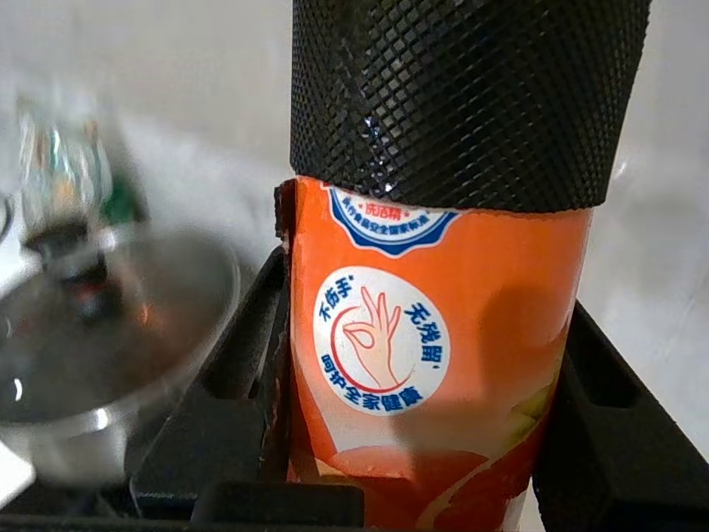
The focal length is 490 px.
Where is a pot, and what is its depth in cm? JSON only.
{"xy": [80, 357], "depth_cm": 41.3}
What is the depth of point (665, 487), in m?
0.072
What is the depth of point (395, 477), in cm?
8.7
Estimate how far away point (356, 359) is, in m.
0.082
